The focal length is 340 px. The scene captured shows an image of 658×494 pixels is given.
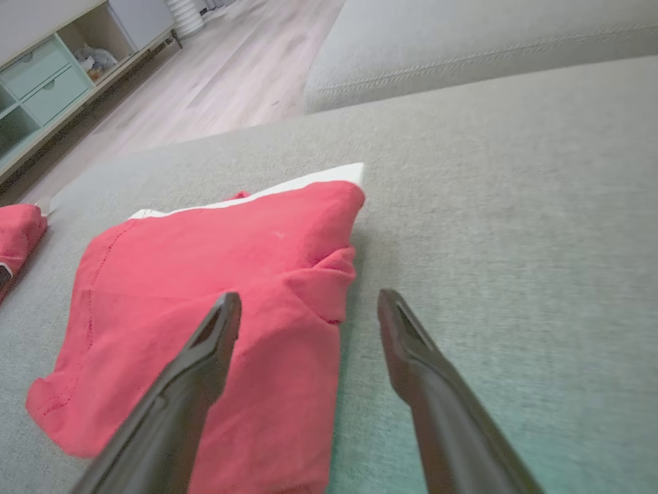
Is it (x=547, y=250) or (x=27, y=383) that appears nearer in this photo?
(x=547, y=250)

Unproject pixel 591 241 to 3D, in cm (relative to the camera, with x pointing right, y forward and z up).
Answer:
(12.0, 16.2, 0.2)

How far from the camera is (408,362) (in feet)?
0.272

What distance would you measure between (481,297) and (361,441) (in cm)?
8.4

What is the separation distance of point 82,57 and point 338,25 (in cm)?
240.6

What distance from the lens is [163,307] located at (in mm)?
141

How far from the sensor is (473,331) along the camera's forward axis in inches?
5.88

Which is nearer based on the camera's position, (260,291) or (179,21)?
(260,291)

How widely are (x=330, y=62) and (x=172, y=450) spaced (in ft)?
1.840

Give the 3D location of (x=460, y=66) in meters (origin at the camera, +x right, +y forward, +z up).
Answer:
(0.160, 0.439, 0.220)

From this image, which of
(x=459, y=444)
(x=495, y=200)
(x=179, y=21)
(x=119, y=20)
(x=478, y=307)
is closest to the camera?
(x=459, y=444)

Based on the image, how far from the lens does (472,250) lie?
6.96 inches

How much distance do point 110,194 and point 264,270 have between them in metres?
0.341

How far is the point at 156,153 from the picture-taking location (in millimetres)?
439

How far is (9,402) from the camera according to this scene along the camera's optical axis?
0.211 metres

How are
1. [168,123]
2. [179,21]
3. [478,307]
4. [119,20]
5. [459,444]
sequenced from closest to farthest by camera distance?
1. [459,444]
2. [478,307]
3. [168,123]
4. [119,20]
5. [179,21]

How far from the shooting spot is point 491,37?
428mm

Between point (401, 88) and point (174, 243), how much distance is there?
1.298 ft

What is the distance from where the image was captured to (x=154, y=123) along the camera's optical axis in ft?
5.659

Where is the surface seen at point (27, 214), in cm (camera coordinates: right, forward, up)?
(-32.4, 33.9, 3.6)

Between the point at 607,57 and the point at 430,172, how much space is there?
1.080ft

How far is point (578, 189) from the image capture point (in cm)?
18.4

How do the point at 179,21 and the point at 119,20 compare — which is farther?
the point at 179,21
